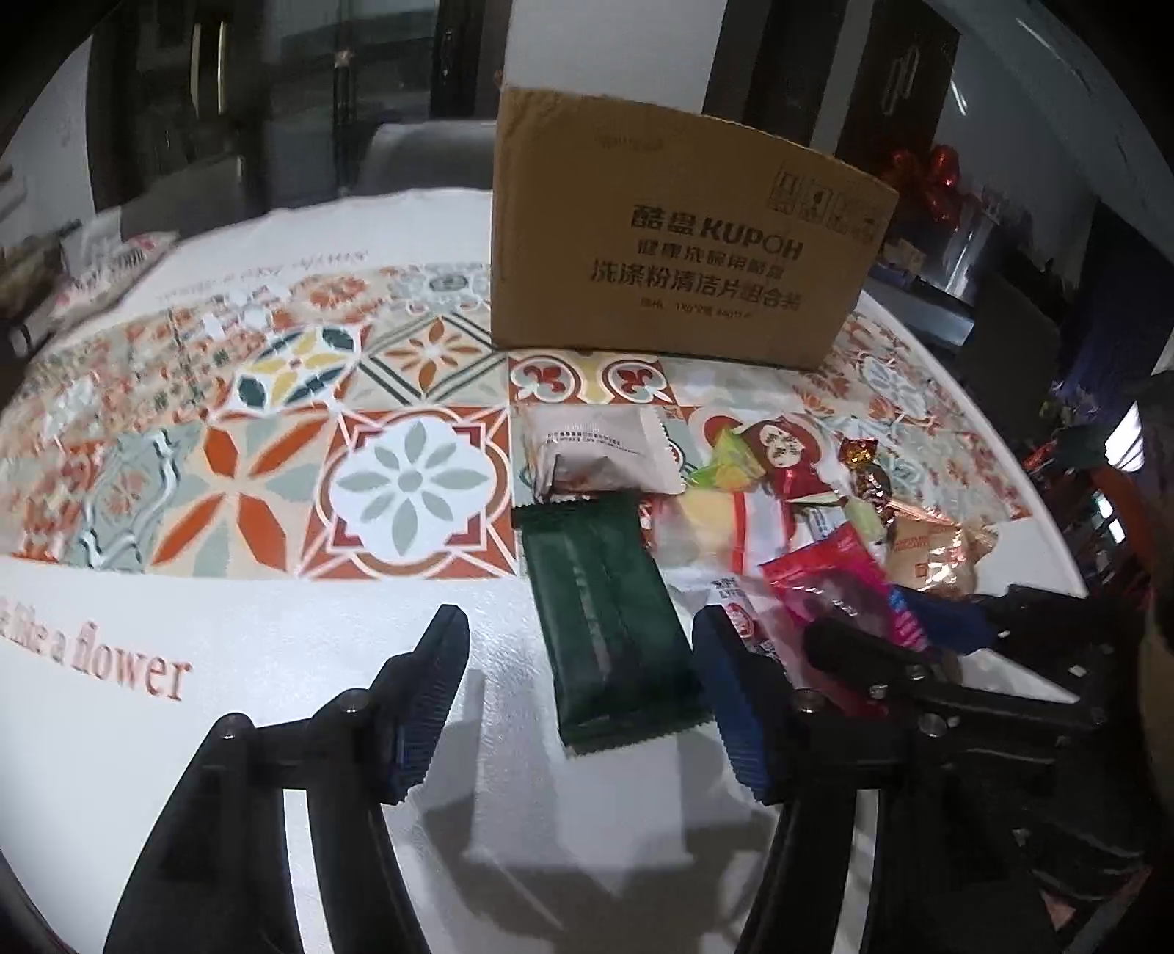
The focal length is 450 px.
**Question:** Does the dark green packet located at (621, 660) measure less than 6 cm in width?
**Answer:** yes

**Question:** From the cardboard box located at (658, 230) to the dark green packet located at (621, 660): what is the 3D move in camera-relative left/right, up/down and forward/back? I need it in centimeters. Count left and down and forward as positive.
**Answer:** (2.6, 18.6, -6.0)

